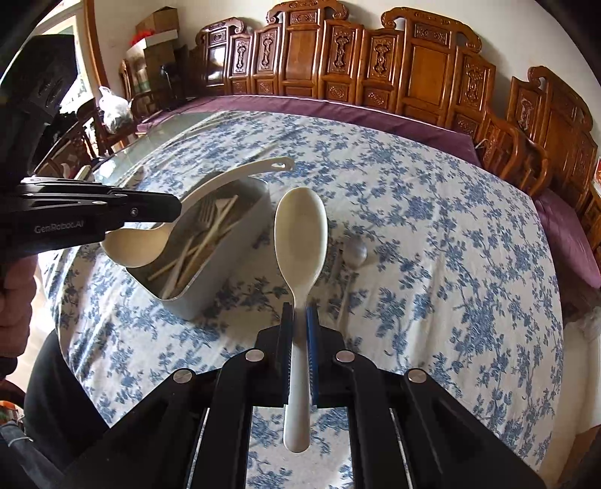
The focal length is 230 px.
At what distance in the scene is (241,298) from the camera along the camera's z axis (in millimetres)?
262

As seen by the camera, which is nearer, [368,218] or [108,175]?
[368,218]

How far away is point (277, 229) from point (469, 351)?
257 millimetres

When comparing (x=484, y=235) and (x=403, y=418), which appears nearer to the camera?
(x=403, y=418)

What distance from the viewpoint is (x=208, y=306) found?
255 mm

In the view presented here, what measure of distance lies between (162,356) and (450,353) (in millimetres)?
331

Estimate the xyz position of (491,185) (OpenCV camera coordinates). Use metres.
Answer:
(0.464, -0.165, 0.396)

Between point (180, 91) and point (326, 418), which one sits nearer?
point (326, 418)

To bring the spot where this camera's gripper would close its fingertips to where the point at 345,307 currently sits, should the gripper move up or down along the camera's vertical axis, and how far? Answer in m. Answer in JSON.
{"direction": "down", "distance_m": 0.023}

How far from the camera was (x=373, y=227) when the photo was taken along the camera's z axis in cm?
32.1

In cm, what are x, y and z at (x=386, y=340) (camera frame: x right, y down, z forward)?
(9.4, 9.2, 22.4)

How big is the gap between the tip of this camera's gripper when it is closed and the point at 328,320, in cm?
12.2

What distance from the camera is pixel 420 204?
1.146 ft

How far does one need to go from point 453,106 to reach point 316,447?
1.30m

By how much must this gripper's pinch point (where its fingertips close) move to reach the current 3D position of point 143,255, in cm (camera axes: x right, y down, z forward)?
(-11.8, -3.6, 1.7)

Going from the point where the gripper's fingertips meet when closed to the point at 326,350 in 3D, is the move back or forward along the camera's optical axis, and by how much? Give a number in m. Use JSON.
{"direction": "back", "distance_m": 0.045}

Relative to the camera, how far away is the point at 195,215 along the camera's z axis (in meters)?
0.34

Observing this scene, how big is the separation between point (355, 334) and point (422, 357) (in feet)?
0.26

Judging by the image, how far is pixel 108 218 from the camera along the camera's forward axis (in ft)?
0.28

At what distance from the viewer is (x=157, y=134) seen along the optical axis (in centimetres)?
66.4

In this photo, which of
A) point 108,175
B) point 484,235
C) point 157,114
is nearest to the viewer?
point 484,235

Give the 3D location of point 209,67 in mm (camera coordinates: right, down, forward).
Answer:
(-676, -1404, 1229)

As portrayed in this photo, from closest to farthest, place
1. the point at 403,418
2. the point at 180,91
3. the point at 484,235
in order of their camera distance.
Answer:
the point at 403,418 < the point at 484,235 < the point at 180,91

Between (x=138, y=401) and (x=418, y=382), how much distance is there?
0.28m

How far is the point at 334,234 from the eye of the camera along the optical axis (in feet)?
1.04

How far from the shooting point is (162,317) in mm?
247

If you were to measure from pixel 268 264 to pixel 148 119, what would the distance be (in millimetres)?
1640
